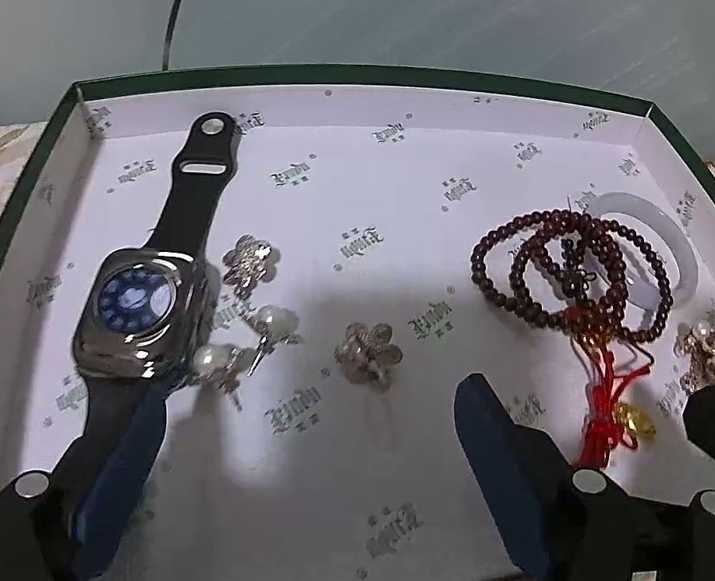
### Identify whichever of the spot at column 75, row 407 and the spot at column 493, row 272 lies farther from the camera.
spot at column 493, row 272

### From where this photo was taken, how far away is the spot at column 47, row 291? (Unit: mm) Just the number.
156

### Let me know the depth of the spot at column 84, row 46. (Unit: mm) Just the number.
224

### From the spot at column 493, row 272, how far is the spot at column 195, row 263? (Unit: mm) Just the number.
115

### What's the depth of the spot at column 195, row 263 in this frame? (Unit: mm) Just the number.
157

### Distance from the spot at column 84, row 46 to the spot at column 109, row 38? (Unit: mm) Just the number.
18

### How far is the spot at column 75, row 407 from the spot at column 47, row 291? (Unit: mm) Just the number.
52

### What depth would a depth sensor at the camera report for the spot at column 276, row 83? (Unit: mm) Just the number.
207

